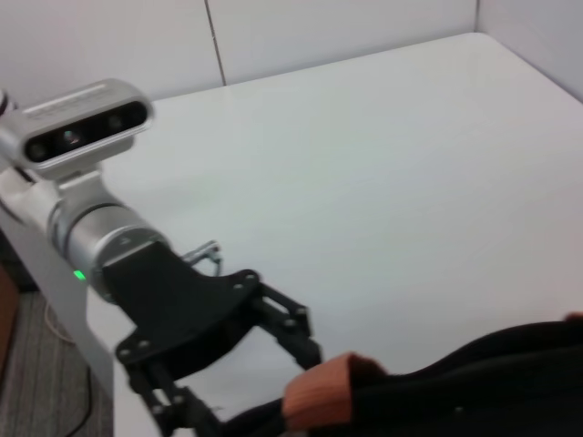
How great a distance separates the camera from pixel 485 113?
2.263 ft

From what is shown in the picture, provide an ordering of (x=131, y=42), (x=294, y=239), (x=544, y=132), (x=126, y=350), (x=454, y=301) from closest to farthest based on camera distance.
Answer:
(x=126, y=350) → (x=454, y=301) → (x=294, y=239) → (x=544, y=132) → (x=131, y=42)

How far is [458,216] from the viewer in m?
0.555

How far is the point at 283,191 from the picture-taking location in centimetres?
61.3

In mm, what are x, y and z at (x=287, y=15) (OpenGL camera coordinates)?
(-14, 289, -784)

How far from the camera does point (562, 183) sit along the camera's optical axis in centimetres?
57.6

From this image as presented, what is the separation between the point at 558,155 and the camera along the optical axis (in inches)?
24.13

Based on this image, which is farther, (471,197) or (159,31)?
(159,31)

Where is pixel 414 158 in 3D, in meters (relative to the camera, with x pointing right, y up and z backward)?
(0.135, 0.070, -0.635)

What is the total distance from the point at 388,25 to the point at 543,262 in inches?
18.77

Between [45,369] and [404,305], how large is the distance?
1.279 meters

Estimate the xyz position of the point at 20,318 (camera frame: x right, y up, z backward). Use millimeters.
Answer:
(-797, -283, -1602)

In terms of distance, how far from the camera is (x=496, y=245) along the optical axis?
0.519m

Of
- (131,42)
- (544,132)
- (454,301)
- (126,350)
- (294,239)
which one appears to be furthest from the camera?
(131,42)

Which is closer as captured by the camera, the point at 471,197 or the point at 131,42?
the point at 471,197

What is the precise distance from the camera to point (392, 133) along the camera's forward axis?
0.679m

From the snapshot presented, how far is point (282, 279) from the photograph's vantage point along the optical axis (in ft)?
1.686

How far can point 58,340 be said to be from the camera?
1.524m

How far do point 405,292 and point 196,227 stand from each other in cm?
23.1

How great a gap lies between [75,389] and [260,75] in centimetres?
100.3

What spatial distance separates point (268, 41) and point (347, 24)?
12.0 centimetres

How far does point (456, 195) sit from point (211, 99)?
15.22 inches

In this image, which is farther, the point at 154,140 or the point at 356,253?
the point at 154,140
